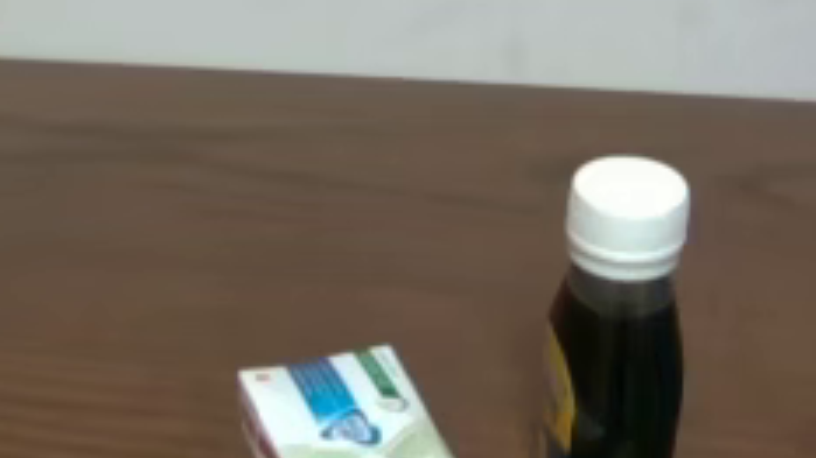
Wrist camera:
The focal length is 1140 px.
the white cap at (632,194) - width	28 mm
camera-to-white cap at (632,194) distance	276 mm
